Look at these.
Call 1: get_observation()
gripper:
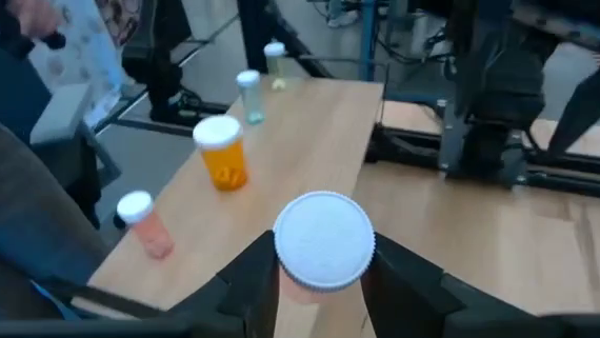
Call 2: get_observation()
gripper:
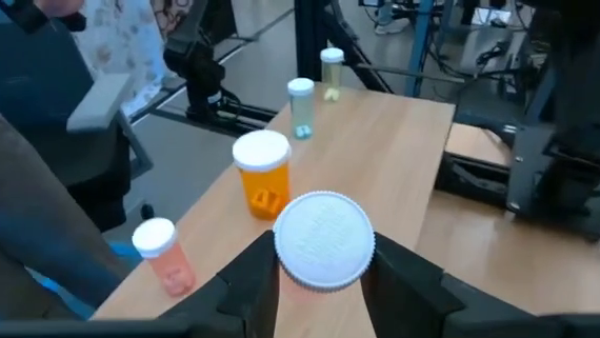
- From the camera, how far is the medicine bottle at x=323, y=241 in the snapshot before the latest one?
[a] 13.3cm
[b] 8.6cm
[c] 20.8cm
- [b] 8.6cm
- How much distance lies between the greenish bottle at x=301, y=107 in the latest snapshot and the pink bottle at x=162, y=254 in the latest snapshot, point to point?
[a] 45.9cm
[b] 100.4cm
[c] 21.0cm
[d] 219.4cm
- [c] 21.0cm
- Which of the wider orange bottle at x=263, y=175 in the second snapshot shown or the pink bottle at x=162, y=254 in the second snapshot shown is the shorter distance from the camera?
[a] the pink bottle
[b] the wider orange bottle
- [a] the pink bottle
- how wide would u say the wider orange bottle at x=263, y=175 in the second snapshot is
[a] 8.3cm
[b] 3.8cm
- [b] 3.8cm
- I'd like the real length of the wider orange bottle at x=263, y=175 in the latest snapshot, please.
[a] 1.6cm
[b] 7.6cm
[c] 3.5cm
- [b] 7.6cm
